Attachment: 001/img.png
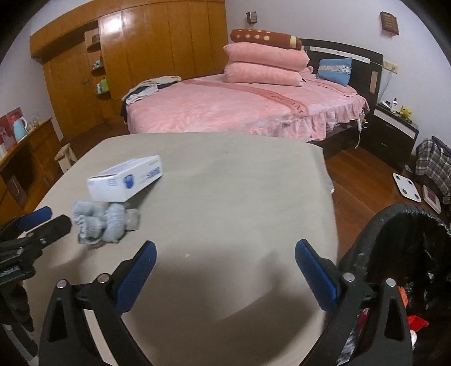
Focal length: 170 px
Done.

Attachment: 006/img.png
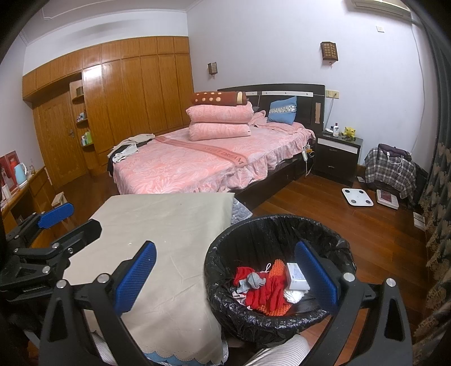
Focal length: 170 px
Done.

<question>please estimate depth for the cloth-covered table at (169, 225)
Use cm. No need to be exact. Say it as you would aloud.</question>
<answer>Fifty-one centimetres.</answer>
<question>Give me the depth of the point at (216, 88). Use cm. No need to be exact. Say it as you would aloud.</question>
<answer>Two hundred eighty-eight centimetres.</answer>
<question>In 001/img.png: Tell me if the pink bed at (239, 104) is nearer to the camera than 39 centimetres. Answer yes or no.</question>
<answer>No.</answer>
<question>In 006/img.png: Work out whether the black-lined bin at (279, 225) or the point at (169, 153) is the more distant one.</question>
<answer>The point at (169, 153).</answer>
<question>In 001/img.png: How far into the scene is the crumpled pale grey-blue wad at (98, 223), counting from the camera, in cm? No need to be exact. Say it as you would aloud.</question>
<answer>Fourteen centimetres.</answer>
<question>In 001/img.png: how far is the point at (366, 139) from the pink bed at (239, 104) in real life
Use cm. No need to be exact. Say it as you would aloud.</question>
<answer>One hundred thirty-six centimetres.</answer>
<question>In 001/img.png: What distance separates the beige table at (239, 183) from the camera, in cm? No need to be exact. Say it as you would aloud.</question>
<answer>Twenty-three centimetres.</answer>
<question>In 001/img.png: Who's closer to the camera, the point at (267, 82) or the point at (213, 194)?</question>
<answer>The point at (213, 194).</answer>
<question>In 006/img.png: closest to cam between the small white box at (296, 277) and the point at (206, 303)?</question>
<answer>The point at (206, 303).</answer>
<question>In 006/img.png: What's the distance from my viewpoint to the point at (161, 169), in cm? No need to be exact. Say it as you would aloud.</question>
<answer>One hundred five centimetres.</answer>
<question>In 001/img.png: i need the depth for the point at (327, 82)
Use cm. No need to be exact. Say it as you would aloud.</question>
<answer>One hundred twenty-one centimetres.</answer>
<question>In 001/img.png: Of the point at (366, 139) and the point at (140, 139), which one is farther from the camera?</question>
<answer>The point at (366, 139).</answer>
